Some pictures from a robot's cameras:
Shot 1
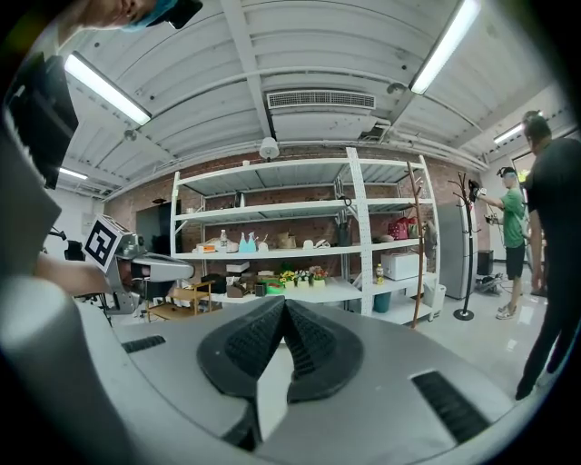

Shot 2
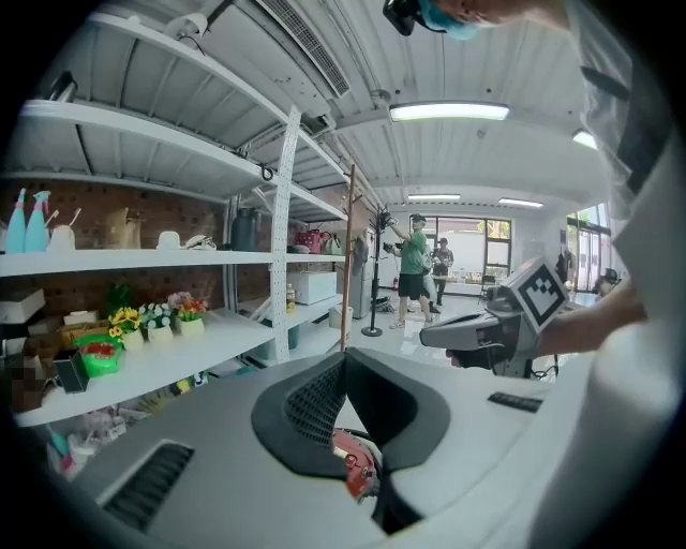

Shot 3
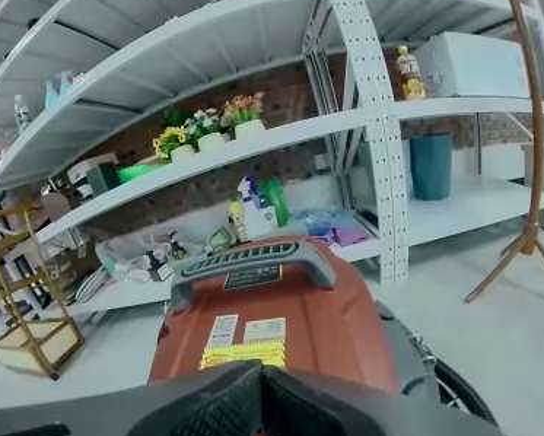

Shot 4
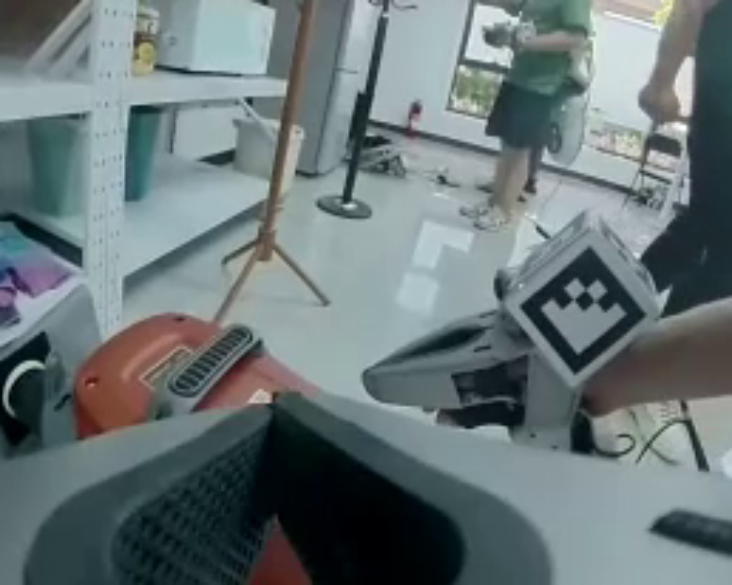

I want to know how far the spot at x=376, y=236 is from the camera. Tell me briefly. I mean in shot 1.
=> Around 1.73 m.
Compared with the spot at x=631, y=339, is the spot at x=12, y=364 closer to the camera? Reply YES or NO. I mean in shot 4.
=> NO
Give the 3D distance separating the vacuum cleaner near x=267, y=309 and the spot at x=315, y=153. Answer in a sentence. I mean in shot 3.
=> It comes to 1.22 m.
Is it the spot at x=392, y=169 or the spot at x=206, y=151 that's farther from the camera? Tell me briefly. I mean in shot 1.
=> Probably the spot at x=206, y=151.
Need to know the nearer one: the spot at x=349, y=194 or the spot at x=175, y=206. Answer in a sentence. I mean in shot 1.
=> Pretty sure it's the spot at x=175, y=206.
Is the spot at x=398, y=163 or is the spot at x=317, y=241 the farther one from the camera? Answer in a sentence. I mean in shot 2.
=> I think the spot at x=398, y=163.
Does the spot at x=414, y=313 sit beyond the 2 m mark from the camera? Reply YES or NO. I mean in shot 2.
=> YES
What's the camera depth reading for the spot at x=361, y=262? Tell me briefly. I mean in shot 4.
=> 1.67 m, roughly.
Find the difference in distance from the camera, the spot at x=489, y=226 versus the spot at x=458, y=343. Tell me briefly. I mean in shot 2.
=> Roughly 4.02 m farther from the camera.
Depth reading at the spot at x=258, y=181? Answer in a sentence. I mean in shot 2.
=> Its depth is about 0.73 m.
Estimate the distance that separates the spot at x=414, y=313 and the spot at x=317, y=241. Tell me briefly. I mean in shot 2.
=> Best guess: 2.46 m.
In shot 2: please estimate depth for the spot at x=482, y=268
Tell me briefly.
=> Approximately 4.40 m.
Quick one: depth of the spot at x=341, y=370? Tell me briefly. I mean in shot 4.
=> Roughly 1.11 m.
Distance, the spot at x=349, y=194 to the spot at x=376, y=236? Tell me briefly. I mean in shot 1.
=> Just about 0.70 m.
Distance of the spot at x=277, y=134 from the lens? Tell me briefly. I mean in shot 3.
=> About 0.63 m from the camera.
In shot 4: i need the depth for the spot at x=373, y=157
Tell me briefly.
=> 2.91 m, roughly.
